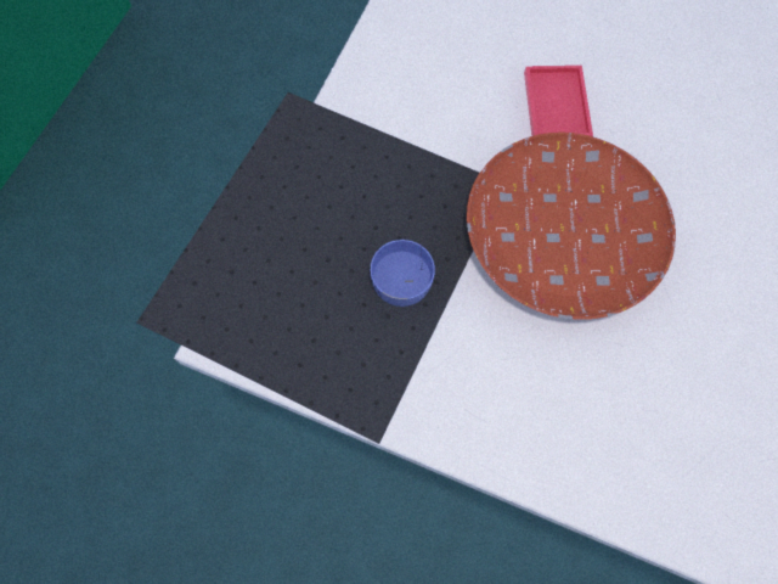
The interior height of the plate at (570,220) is 2.3 cm.
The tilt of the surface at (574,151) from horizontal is 32 degrees.
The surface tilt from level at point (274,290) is 0 degrees.
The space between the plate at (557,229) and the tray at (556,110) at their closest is 1.4 cm.
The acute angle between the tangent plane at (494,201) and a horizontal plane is 24 degrees.
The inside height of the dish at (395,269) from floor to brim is 2.5 cm.
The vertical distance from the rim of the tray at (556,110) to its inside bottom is 0.8 cm.
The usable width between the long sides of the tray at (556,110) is 6.2 cm.
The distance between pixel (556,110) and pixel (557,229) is 16.6 cm.
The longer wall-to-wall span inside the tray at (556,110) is 9.6 cm.
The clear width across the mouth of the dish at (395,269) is 6.7 cm.
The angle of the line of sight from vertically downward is 21 degrees.
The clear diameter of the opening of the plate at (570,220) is 22.6 cm.
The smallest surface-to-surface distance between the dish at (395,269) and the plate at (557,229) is 4.7 cm.
